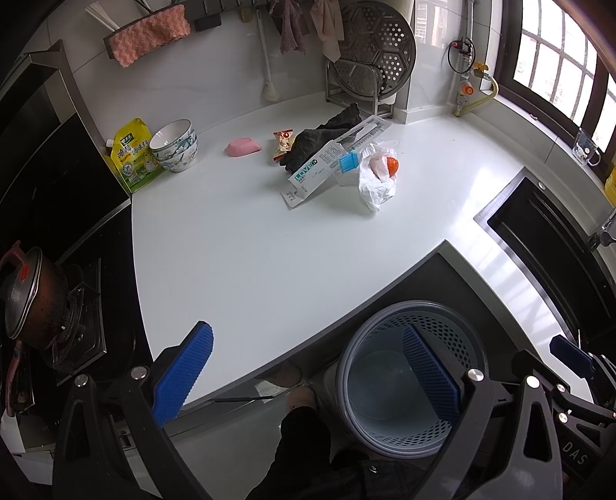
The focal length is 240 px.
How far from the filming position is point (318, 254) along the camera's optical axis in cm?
34.2

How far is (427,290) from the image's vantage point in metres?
0.473

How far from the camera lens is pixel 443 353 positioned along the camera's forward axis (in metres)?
0.078

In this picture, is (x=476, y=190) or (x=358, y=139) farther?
(x=476, y=190)

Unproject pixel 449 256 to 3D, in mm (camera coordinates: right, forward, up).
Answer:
(240, 348, 2)

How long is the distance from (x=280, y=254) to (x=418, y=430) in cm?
41.8

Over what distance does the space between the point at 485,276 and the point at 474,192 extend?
0.209 meters

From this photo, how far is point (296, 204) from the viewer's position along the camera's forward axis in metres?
0.397

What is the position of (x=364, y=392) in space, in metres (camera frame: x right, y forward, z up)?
(0.140, 0.502, -0.332)

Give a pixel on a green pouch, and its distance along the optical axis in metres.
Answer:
(133, 158), 0.444 metres

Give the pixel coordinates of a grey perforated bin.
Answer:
(387, 312)

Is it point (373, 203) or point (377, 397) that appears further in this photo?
point (377, 397)

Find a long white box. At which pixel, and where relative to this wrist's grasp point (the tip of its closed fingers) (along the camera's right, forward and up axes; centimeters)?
(327,162), offset (3.4, 24.7, 19.8)

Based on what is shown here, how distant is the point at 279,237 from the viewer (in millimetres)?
364

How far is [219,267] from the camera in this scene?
1.121ft

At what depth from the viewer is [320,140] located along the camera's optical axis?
1.212ft

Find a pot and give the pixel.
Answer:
[31,296]

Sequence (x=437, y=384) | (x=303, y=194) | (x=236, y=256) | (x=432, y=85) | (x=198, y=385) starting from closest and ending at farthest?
(x=437, y=384) < (x=198, y=385) < (x=236, y=256) < (x=303, y=194) < (x=432, y=85)

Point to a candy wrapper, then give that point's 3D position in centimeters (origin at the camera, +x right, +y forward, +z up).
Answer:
(282, 144), at (-5.3, 45.6, 23.9)

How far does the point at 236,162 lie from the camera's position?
492 mm

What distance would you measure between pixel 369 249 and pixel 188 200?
368 mm

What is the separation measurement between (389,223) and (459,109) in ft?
2.098

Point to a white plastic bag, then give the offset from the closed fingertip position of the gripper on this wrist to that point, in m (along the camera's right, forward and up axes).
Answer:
[375,189], offset (0.111, 0.230, 0.146)
